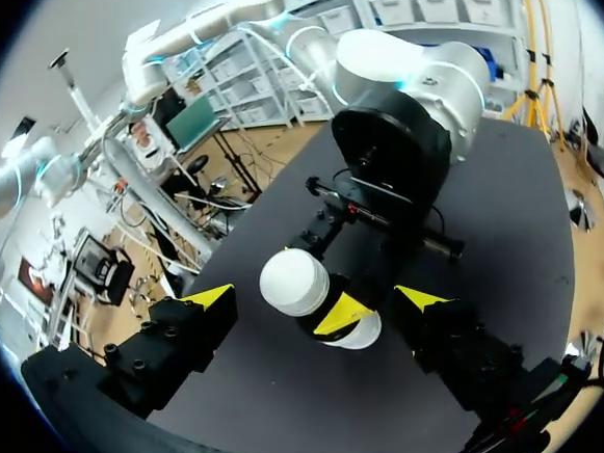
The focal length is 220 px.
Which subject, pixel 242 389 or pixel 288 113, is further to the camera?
pixel 288 113

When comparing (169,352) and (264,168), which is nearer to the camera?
(169,352)

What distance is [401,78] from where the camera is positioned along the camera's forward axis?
0.208m

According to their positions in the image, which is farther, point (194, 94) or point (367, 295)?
point (194, 94)

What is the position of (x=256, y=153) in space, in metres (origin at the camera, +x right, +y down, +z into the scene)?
(-0.562, -0.878, 2.510)

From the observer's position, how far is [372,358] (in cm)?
23.5

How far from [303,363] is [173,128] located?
60.24 inches

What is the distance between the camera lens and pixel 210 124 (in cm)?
137.1

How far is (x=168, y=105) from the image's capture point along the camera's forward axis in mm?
2811

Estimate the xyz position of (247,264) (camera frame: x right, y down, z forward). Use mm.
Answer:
(-109, 77, 429)

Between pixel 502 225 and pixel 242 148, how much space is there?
3013 millimetres

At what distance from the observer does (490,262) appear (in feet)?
0.742

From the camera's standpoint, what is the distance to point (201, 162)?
7.174ft

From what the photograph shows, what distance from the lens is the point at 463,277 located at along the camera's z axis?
23.8 cm

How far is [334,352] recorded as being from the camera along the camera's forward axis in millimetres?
261

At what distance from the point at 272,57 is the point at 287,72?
0.309 meters

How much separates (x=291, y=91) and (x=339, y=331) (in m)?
2.603
